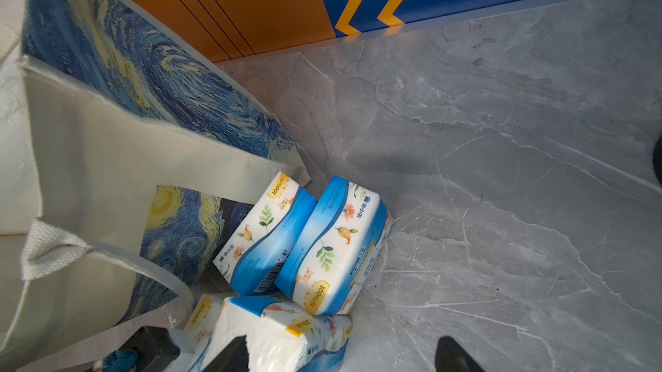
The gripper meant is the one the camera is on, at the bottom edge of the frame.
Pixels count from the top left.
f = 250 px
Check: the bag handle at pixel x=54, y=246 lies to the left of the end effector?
yep
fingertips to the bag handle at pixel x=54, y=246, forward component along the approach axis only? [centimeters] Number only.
6.7
